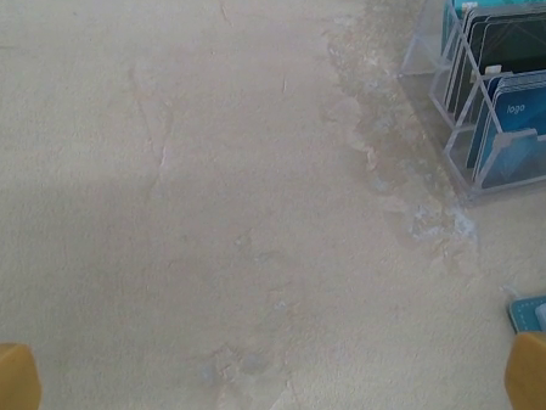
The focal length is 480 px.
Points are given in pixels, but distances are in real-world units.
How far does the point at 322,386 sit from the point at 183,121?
0.492 feet

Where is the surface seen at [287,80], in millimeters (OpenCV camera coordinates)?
(9, -74, 281)

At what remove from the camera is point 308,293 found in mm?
229

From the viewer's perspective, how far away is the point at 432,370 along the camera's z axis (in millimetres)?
227

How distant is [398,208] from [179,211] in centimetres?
11.7

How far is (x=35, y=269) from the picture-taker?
20.7cm

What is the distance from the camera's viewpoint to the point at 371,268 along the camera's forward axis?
0.794 ft

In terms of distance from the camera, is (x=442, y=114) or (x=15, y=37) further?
(x=442, y=114)

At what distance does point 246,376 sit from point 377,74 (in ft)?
0.646

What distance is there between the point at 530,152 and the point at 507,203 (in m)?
0.033

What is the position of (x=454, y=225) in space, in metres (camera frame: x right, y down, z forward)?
(0.100, 0.011, 0.263)

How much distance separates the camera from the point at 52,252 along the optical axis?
0.694 feet

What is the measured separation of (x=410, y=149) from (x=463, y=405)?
0.138 metres

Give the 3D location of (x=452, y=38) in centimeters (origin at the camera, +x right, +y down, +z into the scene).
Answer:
(9.7, -9.0, 25.3)

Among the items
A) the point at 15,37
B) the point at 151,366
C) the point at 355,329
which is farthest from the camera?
the point at 15,37

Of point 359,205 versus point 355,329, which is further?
point 359,205

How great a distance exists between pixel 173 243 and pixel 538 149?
0.669 ft

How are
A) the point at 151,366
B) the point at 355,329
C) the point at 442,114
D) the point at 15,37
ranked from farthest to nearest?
the point at 442,114, the point at 15,37, the point at 355,329, the point at 151,366

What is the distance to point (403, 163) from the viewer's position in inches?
10.77

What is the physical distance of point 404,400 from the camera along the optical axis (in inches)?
8.59

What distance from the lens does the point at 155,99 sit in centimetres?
25.6

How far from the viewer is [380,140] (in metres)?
0.277

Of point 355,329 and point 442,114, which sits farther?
point 442,114
